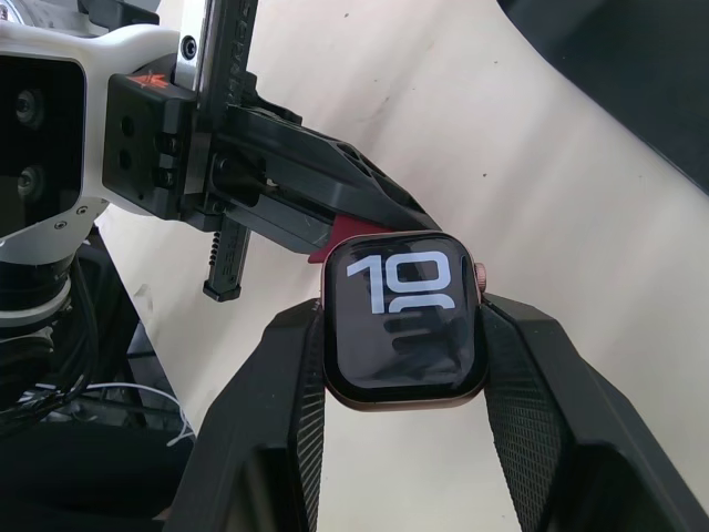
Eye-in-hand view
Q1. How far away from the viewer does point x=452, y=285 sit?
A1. The camera is 0.093 m from point x=452, y=285.

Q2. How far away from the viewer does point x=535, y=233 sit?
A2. The camera is 0.182 m from point x=535, y=233.

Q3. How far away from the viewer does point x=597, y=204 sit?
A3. The camera is 0.169 m from point x=597, y=204.

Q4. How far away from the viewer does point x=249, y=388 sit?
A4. The camera is 0.068 m from point x=249, y=388.

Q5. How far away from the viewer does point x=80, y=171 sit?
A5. The camera is 0.115 m from point x=80, y=171.

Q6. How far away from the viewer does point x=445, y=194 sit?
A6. The camera is 0.217 m from point x=445, y=194.

